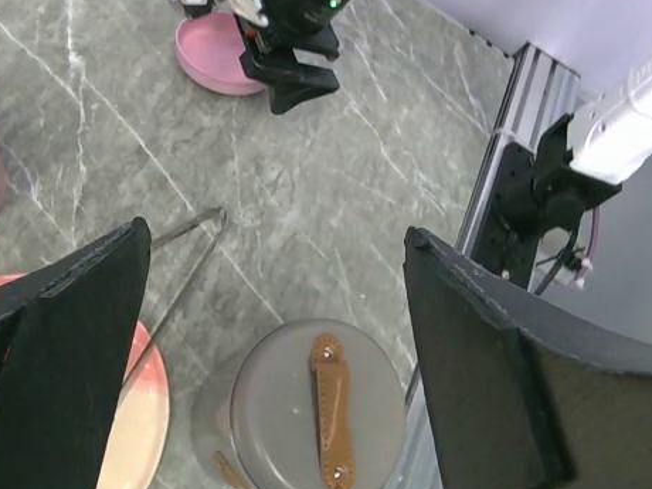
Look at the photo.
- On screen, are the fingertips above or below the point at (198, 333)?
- above
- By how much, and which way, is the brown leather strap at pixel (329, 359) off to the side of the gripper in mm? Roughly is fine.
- right: 24mm
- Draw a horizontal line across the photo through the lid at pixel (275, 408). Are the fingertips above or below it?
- above
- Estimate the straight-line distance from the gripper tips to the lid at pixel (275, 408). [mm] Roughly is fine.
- roughly 191mm
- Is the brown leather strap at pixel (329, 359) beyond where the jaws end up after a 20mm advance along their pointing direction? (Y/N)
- Y
